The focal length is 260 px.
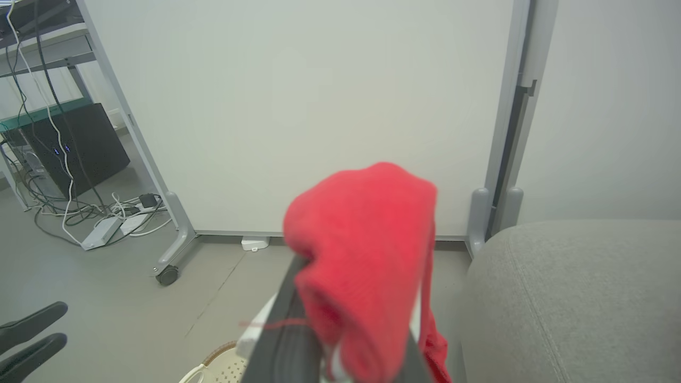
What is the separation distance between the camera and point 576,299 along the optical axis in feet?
0.884

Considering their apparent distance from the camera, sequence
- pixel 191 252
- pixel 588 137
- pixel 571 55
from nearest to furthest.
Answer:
pixel 571 55, pixel 588 137, pixel 191 252

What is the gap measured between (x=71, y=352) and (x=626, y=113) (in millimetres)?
1469

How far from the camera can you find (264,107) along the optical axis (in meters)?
0.655

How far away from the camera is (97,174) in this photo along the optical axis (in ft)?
5.361

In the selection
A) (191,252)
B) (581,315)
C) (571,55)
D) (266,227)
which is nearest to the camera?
(581,315)

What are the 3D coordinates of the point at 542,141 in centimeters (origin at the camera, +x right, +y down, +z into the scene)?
(47.4, -11.2, 58.8)

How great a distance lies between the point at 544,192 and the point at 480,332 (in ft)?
1.572

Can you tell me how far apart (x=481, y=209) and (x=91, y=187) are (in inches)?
82.38

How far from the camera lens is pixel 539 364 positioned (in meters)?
0.246

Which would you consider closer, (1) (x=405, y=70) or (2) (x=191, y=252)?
(1) (x=405, y=70)

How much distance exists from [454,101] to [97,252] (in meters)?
1.378

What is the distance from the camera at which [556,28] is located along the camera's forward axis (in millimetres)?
473

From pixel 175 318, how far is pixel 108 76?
690 mm

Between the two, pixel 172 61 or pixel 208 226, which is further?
pixel 208 226

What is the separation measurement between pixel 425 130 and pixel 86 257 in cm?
133.4

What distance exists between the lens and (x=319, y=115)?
0.642 meters

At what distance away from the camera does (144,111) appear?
0.719 meters

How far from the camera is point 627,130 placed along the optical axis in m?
0.535

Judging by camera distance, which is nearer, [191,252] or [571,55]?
[571,55]

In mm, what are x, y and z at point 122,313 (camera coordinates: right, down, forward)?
(-642, 370, 746)

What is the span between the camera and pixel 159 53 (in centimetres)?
62.5

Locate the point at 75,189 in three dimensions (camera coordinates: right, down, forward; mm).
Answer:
(-1511, 1, 1431)
